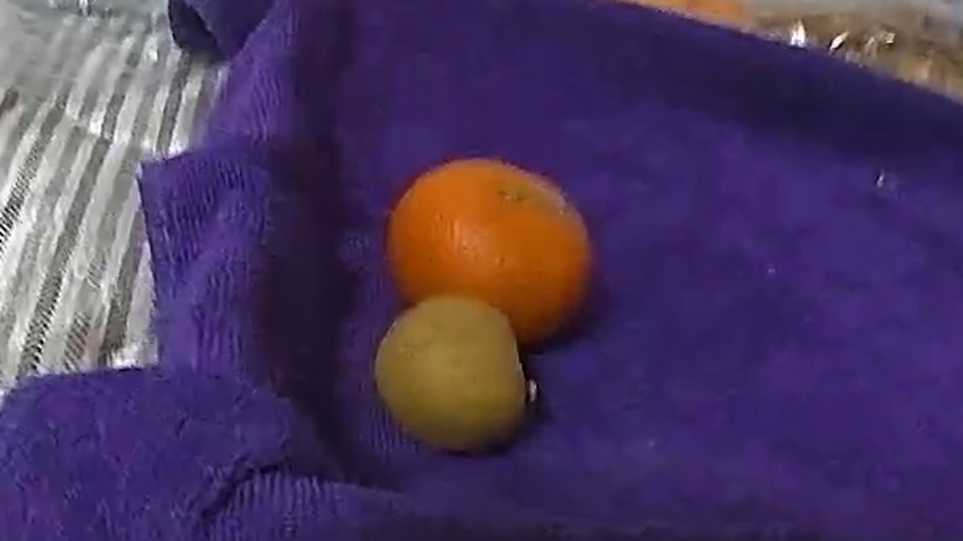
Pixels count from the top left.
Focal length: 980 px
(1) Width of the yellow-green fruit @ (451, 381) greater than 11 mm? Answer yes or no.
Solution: Yes.
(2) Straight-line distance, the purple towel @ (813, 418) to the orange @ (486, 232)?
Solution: 87 mm.
